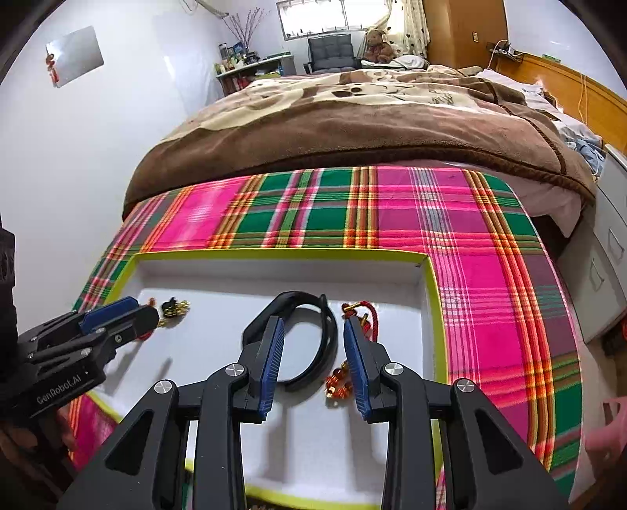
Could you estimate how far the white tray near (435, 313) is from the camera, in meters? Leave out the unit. 0.124
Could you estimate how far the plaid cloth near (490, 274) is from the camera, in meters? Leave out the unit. 0.157
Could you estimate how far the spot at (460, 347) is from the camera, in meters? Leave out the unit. 0.131
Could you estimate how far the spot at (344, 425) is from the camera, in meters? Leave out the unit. 0.116
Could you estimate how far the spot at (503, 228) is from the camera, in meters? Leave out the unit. 0.182
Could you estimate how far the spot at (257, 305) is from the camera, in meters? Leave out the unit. 0.180
